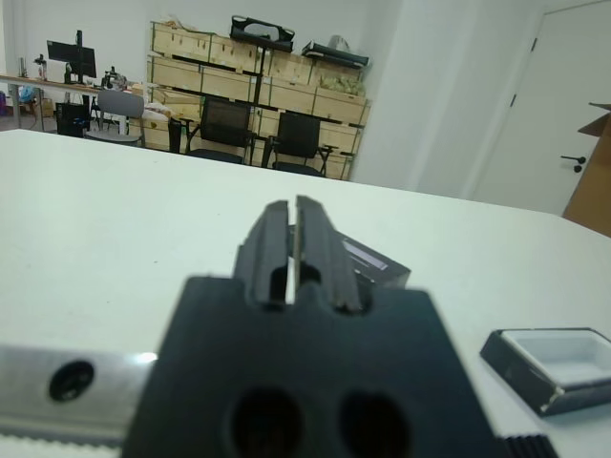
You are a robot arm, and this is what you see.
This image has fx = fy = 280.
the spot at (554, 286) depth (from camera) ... 0.334 metres
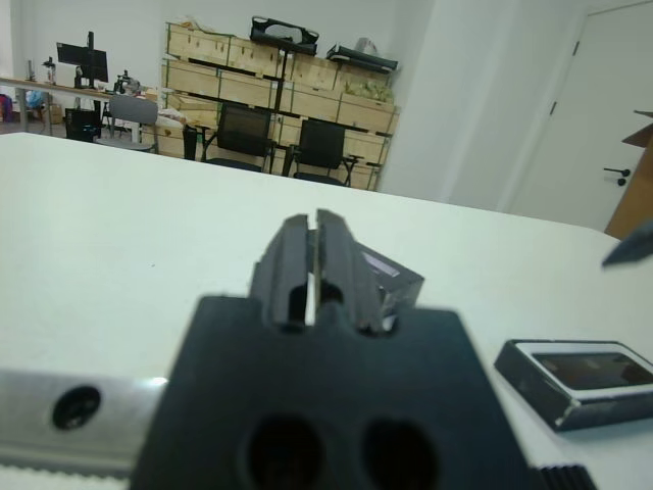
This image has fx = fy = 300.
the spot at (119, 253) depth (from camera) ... 0.242 metres
